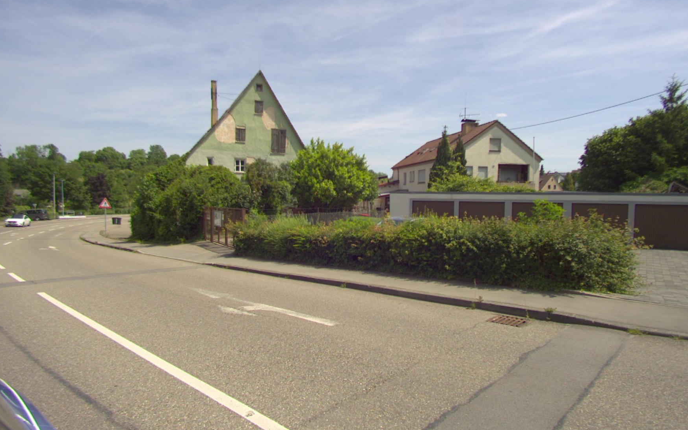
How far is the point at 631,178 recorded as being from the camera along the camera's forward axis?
2331 cm

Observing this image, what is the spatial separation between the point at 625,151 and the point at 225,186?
23.9 metres

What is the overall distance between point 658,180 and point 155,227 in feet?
92.1

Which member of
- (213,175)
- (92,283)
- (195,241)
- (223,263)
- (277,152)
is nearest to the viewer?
(92,283)

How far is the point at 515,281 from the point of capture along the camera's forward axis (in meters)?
7.43

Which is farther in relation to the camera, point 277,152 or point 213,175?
point 277,152

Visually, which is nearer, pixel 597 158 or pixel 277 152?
pixel 597 158

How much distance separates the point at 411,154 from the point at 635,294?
44.5 metres

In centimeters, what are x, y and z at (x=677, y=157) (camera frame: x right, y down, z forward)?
(1932, -327, 2312)

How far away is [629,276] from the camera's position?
7231mm

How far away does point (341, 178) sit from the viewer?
25.5 meters

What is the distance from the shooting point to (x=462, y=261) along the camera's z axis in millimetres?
8117

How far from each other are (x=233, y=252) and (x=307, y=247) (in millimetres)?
4313

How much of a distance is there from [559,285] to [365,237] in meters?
4.47

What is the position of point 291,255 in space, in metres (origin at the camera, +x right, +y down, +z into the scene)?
(-1.65, 1.22, 12.09)

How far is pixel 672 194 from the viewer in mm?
18092

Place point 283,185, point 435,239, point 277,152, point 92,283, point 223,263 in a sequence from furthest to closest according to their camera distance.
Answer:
1. point 277,152
2. point 283,185
3. point 223,263
4. point 92,283
5. point 435,239

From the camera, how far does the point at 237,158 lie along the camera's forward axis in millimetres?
31071

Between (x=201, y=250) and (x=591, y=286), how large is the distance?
14.1 metres

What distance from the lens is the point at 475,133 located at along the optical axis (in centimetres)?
3664

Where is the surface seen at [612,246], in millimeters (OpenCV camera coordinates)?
(4720, 543, 7020)

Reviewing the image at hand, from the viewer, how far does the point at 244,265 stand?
11.7m

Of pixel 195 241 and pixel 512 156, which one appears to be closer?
pixel 195 241
